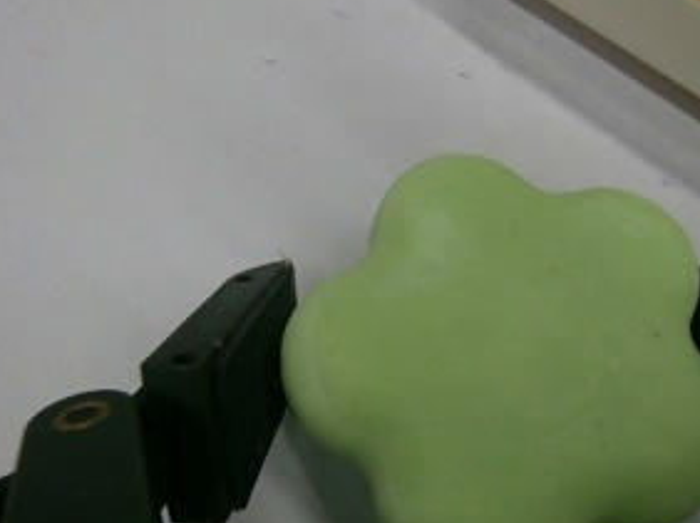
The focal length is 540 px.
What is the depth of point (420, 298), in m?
0.07
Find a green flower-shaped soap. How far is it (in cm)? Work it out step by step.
Pixel: (497, 373)
Opposite edges: (297, 412), (688, 319)
Apparent span = √((688 − 297)² + (412 − 319)²) = 402 px
Actual span ≈ 5.2 cm
Distance from the camera = focal length × actual span ÷ apparent span = 540 × 5.2 ÷ 402 = 7.0 cm
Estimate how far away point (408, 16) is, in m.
0.14
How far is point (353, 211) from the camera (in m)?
0.12
